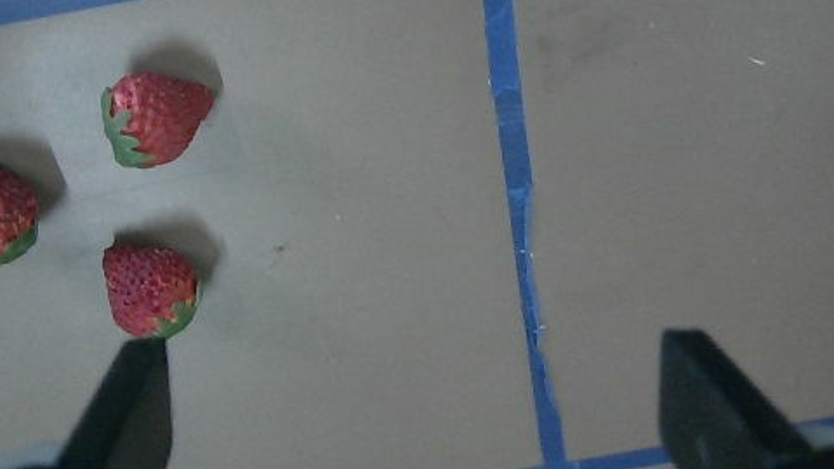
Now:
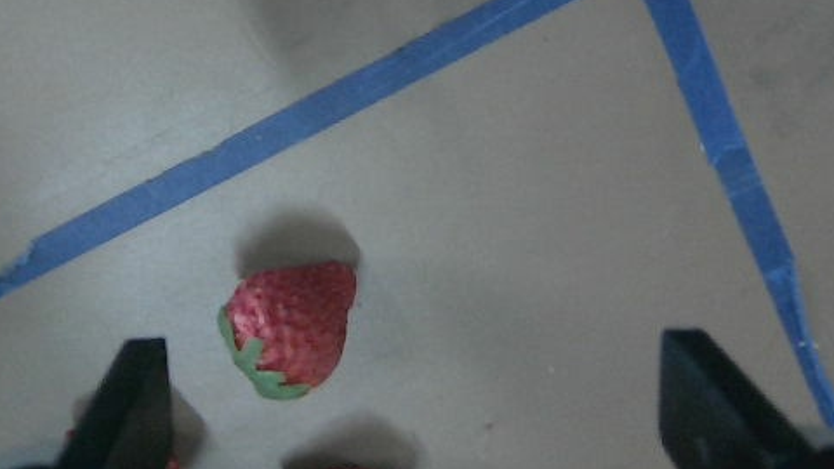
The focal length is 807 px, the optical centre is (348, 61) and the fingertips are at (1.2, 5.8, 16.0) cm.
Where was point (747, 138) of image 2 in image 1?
[523, 84]
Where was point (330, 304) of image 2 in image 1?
[188, 108]
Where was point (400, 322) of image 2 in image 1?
[236, 147]
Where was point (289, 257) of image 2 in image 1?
[168, 71]
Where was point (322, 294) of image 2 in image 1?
[184, 99]
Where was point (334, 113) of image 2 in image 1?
out of view
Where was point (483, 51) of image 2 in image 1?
out of view
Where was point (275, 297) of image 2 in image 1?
[149, 88]
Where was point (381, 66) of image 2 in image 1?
out of view
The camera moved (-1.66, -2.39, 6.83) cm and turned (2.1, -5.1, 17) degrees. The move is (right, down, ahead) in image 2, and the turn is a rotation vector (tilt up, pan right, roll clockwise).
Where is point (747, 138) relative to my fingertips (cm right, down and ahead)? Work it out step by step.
In image 1: (523, 84)
Lens distortion: small
With the camera's turn undone = (523, 84) rotated by (-2.1, 5.1, -17) degrees = (602, 50)
Shift in x = 602 - 747 = -145 px
Pixels from centre = 602 - 348 = 254 px
Depth = (focal length * move right - pixels from centre * move ahead) / shift = (807 * (-1.66) - 254 * 6.83) / (-145) = (-1339.62 - 1734.82) / (-145) = -3074.44 / (-145) = 21.2 cm
Right of the camera = (x - centre x) * depth / focal length = (747 - 348) * 21.2 / 807 = 10.5 cm
Down from the camera = (y - centre y) * depth / focal length = (138 - 61) * 21.2 / 807 = 2.0 cm
From the fingertips = (right, down, depth) - fingertips = (10.5, 2.0, 21.2) - (1.2, 5.8, 16.0) = (9.3, -3.8, 5.2) cm
Between the fingers? no
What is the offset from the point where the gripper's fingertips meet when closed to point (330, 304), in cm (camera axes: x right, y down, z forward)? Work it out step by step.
In image 1: (188, 108)
Lens distortion: small
With the camera's turn undone = (188, 108) rotated by (-2.1, 5.1, -17) degrees = (285, 170)
Shift in y = 170 - 304 = -134 px
Pixels from centre = 170 - 61 = 109 px
Depth = (focal length * move down - pixels from centre * move ahead) / shift = (807 * (-2.39) - 109 * 6.83) / (-134) = (-1928.73 - 744.47) / (-134) = -2673.2 / (-134) = 19.9 cm
Right of the camera = (x - centre x) * depth / focal length = (330 - 348) * 19.9 / 807 = -0.4 cm
Down from the camera = (y - centre y) * depth / focal length = (304 - 61) * 19.9 / 807 = 6.0 cm
From the fingertips = (right, down, depth) - fingertips = (-0.4, 6.0, 19.9) - (1.2, 5.8, 16.0) = (-1.6, 0.2, 3.9) cm
Between the fingers? no
